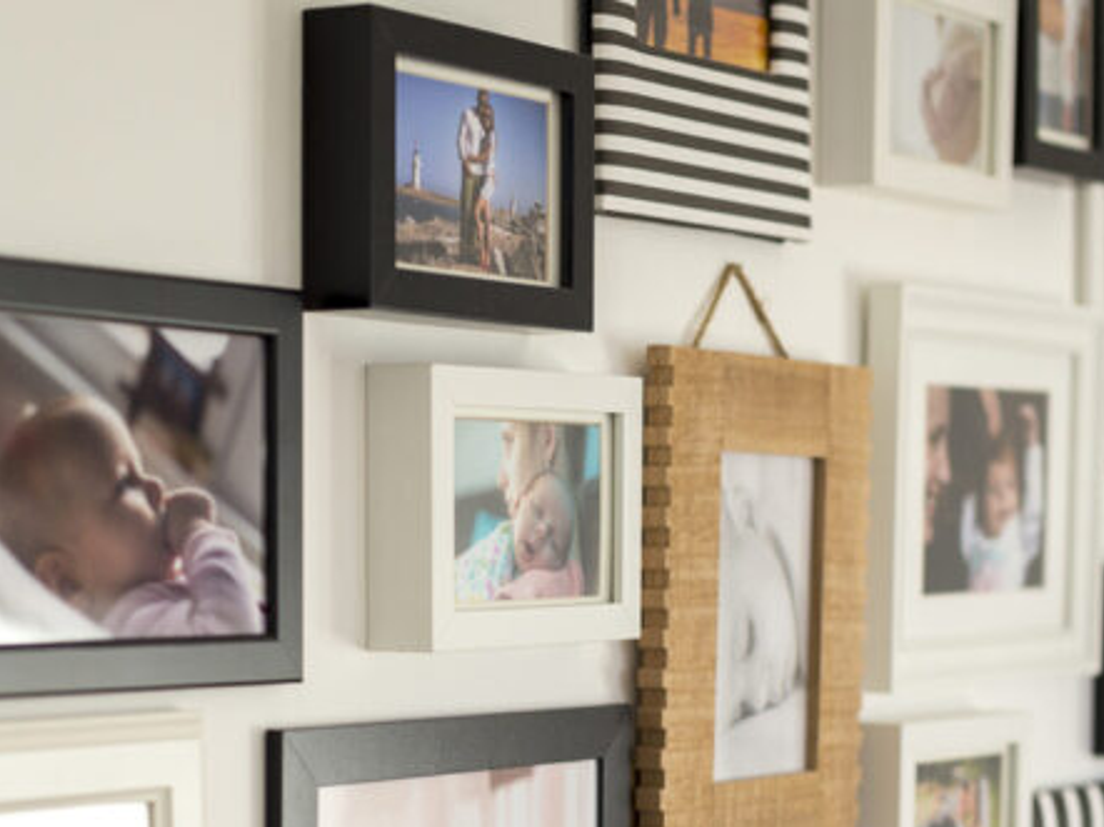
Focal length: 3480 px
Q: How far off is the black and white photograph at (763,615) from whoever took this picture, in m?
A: 1.52
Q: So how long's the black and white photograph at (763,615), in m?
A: 0.14
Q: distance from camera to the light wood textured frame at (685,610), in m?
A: 1.46
